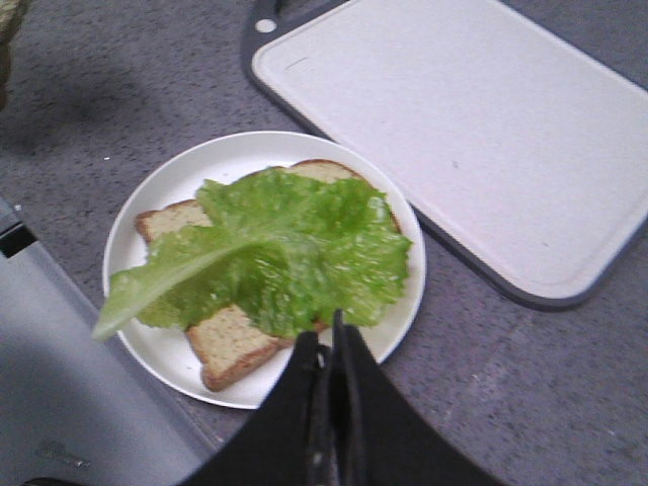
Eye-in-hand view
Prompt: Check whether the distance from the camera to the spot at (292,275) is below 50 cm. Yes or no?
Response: Yes

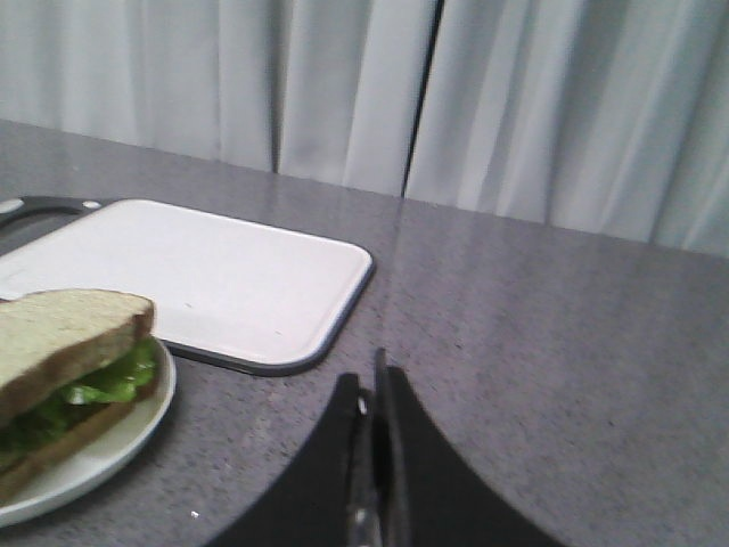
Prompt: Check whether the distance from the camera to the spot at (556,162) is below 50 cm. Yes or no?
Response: No

